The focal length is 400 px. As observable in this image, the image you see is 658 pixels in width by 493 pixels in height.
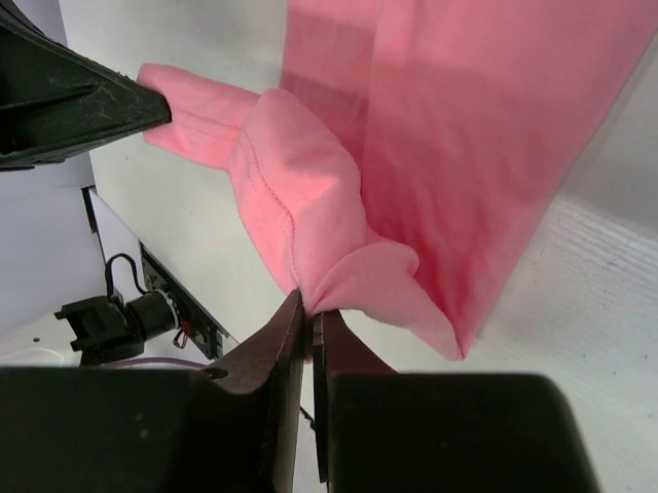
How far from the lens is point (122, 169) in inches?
22.82

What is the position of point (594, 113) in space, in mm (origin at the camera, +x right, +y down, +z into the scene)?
(110, -58, 166)

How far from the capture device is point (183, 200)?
471 mm

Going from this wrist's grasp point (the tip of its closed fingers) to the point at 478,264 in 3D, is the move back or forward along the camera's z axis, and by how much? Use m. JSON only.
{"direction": "forward", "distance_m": 0.071}

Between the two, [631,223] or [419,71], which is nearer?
[631,223]

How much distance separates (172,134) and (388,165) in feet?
0.401

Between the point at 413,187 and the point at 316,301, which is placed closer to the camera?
the point at 316,301

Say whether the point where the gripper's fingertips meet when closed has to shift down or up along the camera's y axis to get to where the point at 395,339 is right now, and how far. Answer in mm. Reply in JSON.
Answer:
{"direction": "down", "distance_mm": 47}

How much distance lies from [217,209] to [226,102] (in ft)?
0.788

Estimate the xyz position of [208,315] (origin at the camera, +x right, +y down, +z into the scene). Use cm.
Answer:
(-16.2, 8.5, 53.9)

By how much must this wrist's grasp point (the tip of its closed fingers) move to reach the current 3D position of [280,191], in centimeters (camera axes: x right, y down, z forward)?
(-1.3, -4.0, 0.6)

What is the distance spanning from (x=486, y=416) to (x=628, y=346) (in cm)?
20.3

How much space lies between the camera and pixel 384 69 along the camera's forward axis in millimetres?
219

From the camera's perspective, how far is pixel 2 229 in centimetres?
66.5

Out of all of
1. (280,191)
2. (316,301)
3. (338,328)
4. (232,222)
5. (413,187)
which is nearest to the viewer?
(338,328)

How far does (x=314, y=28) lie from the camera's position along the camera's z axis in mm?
250

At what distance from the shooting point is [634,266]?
174mm

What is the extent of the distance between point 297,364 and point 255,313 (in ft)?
1.195

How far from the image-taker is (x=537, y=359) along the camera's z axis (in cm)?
22.2

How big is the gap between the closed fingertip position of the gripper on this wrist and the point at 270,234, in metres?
0.029

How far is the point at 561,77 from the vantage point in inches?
6.67

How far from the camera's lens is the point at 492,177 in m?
0.200

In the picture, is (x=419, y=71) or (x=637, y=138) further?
(x=419, y=71)

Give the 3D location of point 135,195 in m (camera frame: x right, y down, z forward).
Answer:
(-0.282, -0.083, 0.582)

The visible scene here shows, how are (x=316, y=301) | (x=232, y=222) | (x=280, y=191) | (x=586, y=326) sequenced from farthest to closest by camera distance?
(x=232, y=222)
(x=586, y=326)
(x=280, y=191)
(x=316, y=301)

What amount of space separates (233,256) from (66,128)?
23.9 centimetres

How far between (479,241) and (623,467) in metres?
0.139
